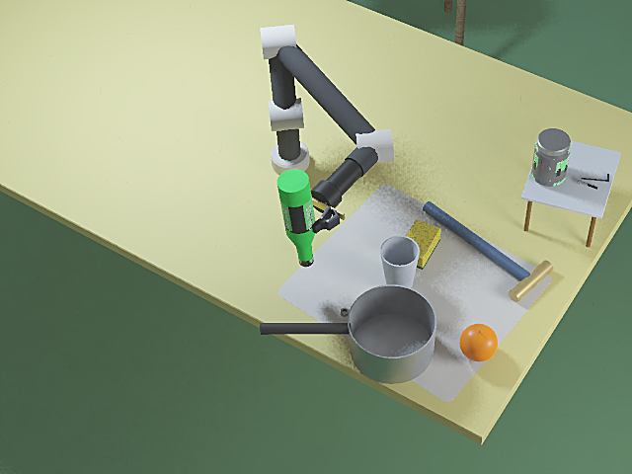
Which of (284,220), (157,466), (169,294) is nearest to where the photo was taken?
(284,220)

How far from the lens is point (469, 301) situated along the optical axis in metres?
2.43

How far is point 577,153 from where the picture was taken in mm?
2497

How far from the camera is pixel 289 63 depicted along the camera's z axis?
2463 millimetres

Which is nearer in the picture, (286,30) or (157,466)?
(286,30)

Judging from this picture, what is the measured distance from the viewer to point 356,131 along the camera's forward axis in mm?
2423

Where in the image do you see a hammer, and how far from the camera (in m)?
(493, 254), 2.469 m

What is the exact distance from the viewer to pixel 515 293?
2402 mm

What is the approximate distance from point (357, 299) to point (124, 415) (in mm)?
1124

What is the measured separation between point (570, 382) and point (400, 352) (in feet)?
3.32

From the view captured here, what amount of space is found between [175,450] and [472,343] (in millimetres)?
1135

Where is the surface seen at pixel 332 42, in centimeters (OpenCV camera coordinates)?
(4.0, -47.1, 291.8)

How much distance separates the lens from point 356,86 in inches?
111.11

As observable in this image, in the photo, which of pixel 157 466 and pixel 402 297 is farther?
pixel 157 466

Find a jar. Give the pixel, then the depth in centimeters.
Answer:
[551,157], 237.4 centimeters

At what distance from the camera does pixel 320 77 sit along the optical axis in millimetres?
2450

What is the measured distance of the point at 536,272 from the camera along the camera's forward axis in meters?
2.43

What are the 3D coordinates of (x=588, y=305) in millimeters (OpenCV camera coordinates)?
(761, 192, 3364)

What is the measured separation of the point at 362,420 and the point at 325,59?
0.96 m
